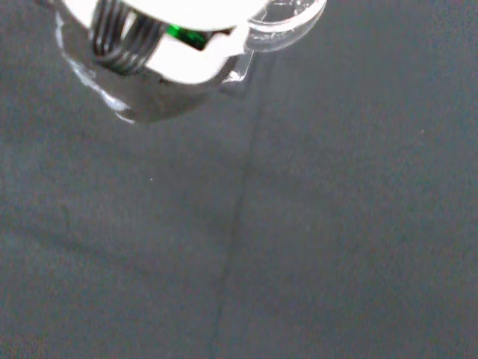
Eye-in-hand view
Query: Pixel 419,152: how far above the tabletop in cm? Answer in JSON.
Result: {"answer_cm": 0.0}
